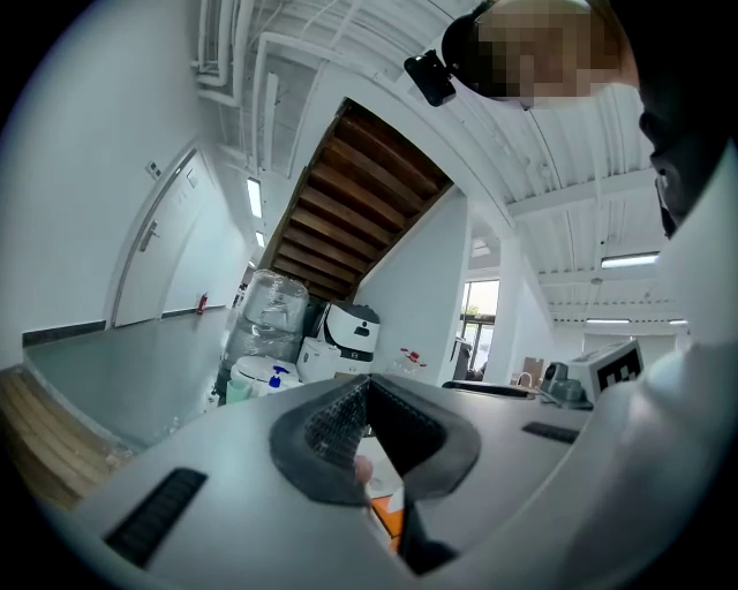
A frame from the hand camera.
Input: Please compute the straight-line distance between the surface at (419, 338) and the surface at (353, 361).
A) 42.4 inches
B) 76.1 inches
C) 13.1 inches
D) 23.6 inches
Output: D) 23.6 inches
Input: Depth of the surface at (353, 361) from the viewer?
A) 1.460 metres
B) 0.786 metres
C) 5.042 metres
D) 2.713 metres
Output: A) 1.460 metres
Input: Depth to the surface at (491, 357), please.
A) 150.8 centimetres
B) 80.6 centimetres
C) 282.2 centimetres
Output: A) 150.8 centimetres
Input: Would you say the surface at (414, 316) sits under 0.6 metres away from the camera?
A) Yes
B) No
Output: B) No
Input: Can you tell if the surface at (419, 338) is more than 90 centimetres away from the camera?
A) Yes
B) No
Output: A) Yes
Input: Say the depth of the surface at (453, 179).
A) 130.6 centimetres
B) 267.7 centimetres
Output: A) 130.6 centimetres
